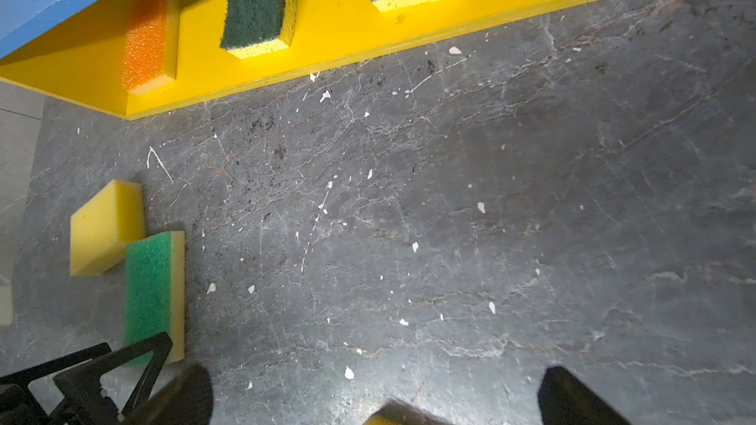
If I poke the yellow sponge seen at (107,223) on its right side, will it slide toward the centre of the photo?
No.

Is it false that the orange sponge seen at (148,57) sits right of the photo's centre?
Yes.

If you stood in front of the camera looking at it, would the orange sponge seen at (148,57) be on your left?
No.

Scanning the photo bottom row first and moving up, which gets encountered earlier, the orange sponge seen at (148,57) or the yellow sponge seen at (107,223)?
The yellow sponge.

